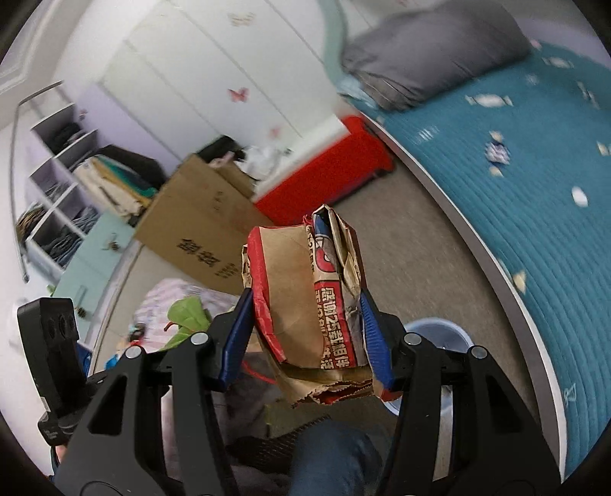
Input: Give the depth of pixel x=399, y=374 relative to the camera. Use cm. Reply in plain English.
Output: The distance from the camera to pixel x=399, y=374 is 6.2 centimeters.
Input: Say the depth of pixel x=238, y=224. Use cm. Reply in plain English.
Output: Pixel x=238, y=224 sits 110.8 centimeters from the camera.
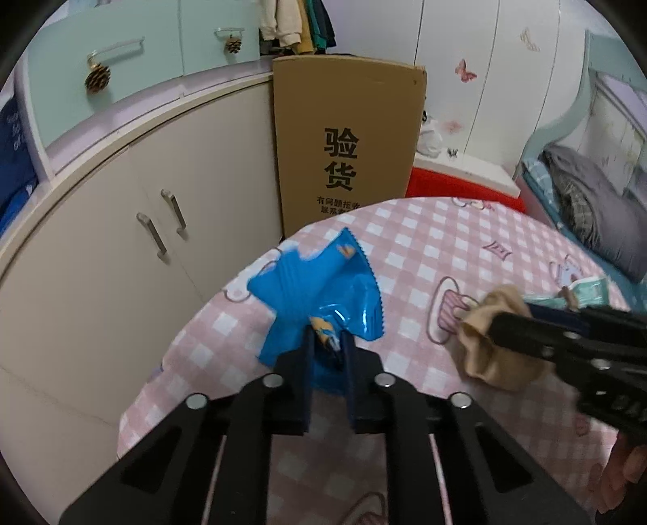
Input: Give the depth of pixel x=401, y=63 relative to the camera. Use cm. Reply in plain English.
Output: The distance from the camera to pixel x=401, y=63 is 47.6 centimeters.
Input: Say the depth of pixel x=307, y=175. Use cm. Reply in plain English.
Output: Pixel x=307, y=175 sits 80.2 centimeters from the camera.
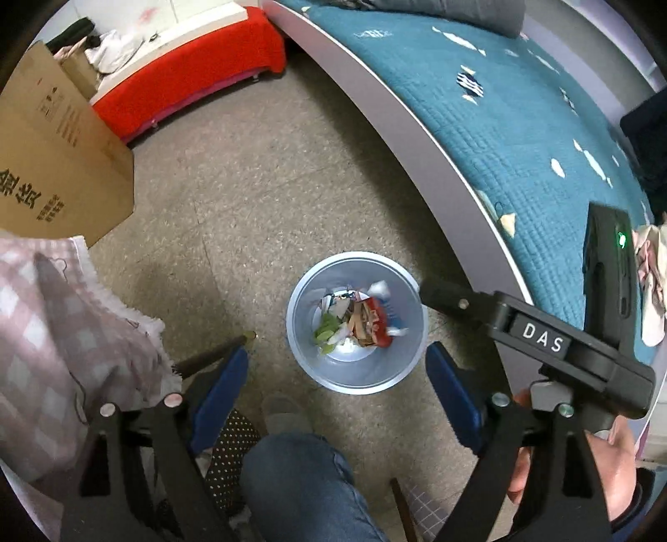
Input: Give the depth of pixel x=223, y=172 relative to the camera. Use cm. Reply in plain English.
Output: The distance from the camera to pixel x=223, y=172 is 76.7 centimeters.
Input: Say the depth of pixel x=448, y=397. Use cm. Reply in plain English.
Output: Pixel x=448, y=397 sits 8.4 centimeters from the camera.
